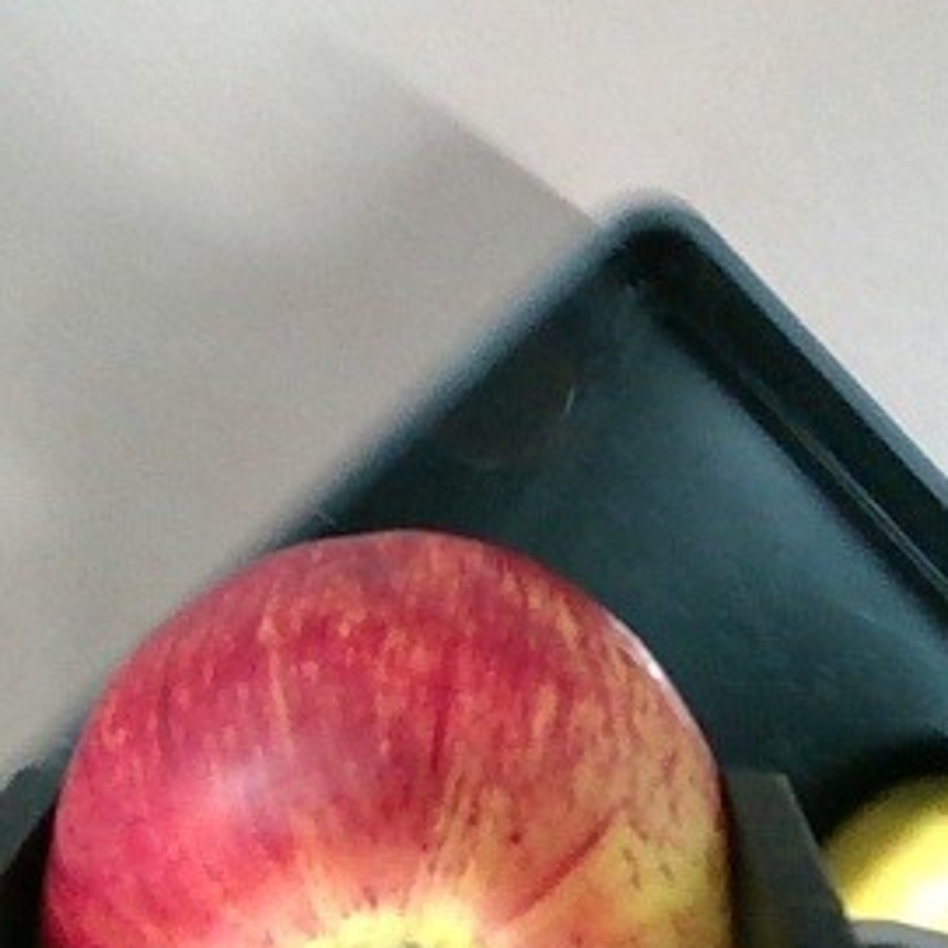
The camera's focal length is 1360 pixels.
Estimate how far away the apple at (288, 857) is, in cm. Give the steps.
Actual span: about 6.6 cm
Opposite edges: (50, 857), (725, 857)
Apparent span = 725 - 50 = 675 px
Depth = focal length * actual span / apparent span = 1360 * 6.6 / 675 = 13.3 cm
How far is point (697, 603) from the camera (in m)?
0.373
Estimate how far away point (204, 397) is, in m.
0.369
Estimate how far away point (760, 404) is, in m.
0.366
